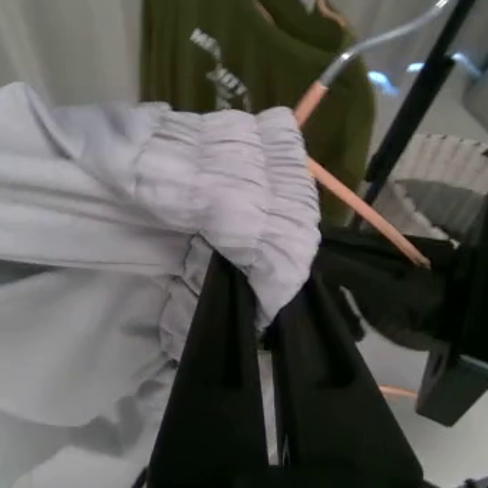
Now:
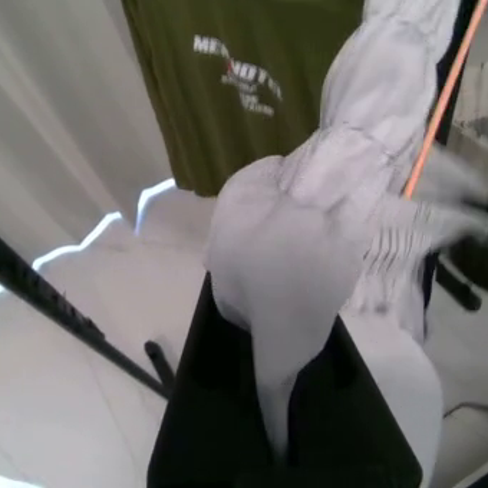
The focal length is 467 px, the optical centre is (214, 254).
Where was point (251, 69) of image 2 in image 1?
[234, 80]
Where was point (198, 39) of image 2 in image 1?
[198, 32]
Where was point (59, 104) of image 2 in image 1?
[36, 28]
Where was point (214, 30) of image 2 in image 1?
[211, 35]
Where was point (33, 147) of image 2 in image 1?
out of view
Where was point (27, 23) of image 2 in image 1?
out of view
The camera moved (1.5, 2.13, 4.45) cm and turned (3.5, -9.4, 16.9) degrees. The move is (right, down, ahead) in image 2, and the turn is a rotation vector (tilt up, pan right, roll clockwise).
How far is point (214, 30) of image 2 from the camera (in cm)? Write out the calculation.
Match in image 1: (211, 35)
Lens distortion: small
With the camera's turn undone = (211, 35) rotated by (-3.5, 9.4, -16.9) degrees = (228, 67)
Shift in y = 67 - 30 = 37 px
Pixels from centre = 67 - 254 = -187 px
Depth = (focal length * move down - pixels from centre * move ahead) / shift = (467 * 2.13 - (-187) * 4.45) / 37 = (994.71 - (-832.15)) / 37 = 1826.86 / 37 = 49.4 cm
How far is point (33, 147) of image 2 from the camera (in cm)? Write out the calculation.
Match in image 1: out of view, so can't triangulate
Estimated depth ≈ 118.7 cm
